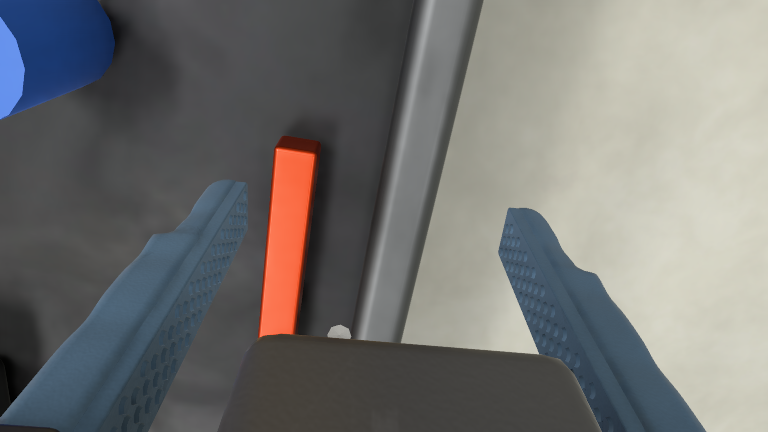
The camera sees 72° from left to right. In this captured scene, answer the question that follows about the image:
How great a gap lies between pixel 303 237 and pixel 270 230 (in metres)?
0.01

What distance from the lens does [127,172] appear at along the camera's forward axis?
240mm

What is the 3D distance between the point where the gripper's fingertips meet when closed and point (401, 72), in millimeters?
76

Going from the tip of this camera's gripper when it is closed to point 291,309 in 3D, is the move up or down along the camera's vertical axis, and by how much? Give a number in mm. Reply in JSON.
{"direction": "down", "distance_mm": 43}

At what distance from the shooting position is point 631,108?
108.5 cm

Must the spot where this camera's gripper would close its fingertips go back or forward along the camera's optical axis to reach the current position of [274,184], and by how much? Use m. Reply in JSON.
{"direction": "forward", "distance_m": 0.055}

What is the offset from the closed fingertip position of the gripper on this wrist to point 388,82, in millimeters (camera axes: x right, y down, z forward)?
(4, -57, 54)

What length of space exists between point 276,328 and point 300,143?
9.1 centimetres

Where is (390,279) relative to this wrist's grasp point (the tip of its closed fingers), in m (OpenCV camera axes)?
(0.005, 0.029, 0.082)

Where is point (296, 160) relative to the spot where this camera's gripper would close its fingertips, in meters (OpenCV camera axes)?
(-0.034, -0.024, 0.050)

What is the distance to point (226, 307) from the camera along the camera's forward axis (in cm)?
27.2

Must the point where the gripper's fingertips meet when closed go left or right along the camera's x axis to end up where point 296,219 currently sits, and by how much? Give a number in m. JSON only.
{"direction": "left", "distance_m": 0.036}

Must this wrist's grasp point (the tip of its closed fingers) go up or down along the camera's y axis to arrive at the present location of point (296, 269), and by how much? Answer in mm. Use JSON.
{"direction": "down", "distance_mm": 24}

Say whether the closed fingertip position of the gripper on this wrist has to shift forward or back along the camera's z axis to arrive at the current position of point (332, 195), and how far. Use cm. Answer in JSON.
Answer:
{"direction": "forward", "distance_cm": 7.6}

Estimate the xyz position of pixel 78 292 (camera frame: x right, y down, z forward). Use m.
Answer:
(-0.154, 0.039, 0.268)

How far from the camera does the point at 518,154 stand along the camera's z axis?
1127 mm

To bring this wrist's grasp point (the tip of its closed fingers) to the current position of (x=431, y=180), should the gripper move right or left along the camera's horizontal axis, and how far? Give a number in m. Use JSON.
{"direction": "right", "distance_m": 0.023}

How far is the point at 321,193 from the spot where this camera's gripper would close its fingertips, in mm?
81

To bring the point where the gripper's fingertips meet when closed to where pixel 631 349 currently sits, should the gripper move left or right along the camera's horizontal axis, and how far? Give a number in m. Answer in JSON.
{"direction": "right", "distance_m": 0.052}

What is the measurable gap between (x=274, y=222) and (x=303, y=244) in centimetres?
1.6
